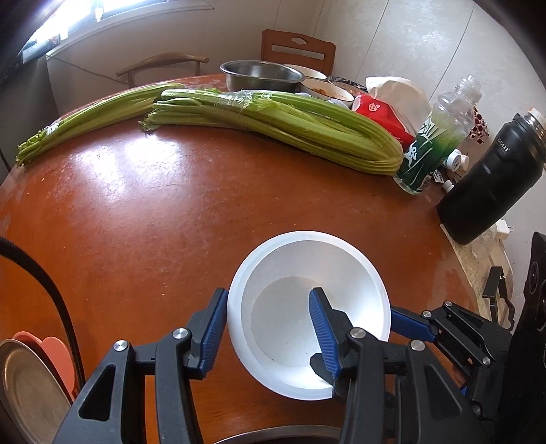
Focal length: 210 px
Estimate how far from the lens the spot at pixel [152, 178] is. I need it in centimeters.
20.9 centimeters
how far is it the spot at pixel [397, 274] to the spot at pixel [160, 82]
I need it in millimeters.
634 millimeters
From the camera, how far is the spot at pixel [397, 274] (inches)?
8.1 inches
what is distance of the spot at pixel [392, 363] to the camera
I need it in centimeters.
6.3 centimeters
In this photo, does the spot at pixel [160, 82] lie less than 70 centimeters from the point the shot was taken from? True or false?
True
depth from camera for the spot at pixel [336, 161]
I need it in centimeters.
27.2 centimeters
